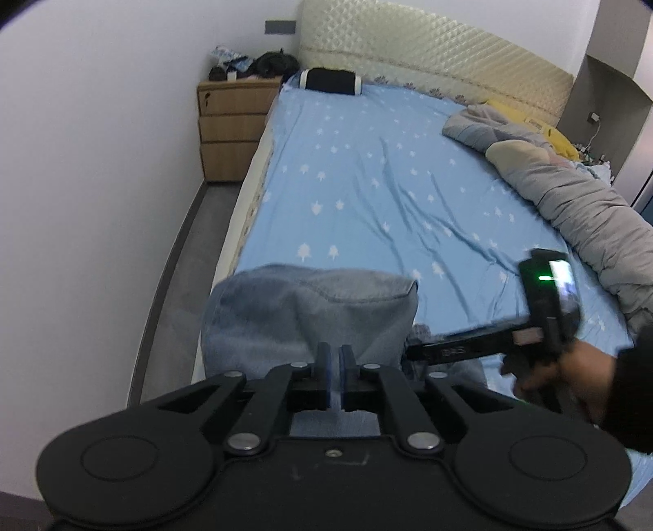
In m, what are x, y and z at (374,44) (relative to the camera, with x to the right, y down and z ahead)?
(0.214, -1.184, 1.180)

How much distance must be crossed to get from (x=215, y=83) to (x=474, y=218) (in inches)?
46.99

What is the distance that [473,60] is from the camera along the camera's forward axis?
47.00 inches

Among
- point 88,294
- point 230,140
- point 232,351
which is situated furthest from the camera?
point 230,140

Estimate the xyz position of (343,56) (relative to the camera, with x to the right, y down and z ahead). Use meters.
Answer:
(0.057, -1.125, 1.228)

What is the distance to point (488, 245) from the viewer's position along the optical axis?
2.015 ft

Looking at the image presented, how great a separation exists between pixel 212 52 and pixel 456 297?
1441 mm

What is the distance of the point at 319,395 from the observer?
98 mm

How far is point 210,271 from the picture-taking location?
115.3 cm

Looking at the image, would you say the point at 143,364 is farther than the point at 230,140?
No

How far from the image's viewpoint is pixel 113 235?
0.699m

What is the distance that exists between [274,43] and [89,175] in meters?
1.259

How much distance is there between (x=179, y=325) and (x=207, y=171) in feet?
2.682

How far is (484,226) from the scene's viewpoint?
0.668 meters

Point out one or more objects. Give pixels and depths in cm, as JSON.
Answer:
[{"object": "grey duvet", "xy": [572, 197], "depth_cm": 62.8}, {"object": "wooden nightstand", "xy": [233, 122], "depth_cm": 121.9}, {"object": "black pillow", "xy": [329, 80], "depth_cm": 115.2}]

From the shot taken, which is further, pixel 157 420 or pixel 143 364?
pixel 143 364

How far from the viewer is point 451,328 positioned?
0.475 metres

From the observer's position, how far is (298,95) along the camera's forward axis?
1098 millimetres
